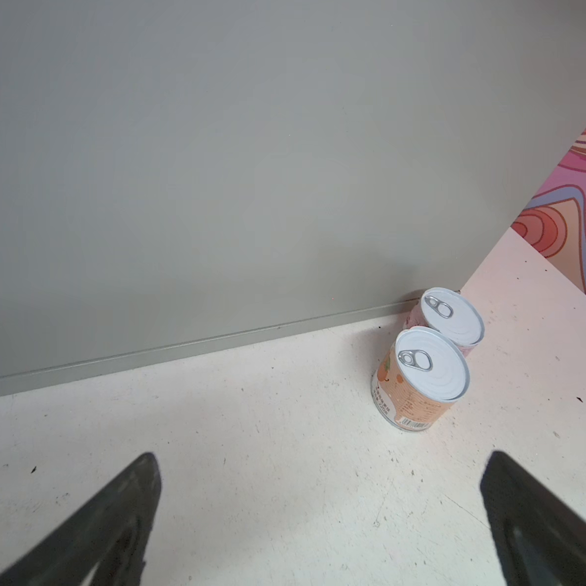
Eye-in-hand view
The gripper's remaining advance to be level with the orange can at (418, 384) is 15.8cm.
Taken left-right from the claw, the orange can at (418, 384) is located 8.7cm to the right.
The gap from the gripper tips to the pink can at (452, 316) is around 30.5cm.
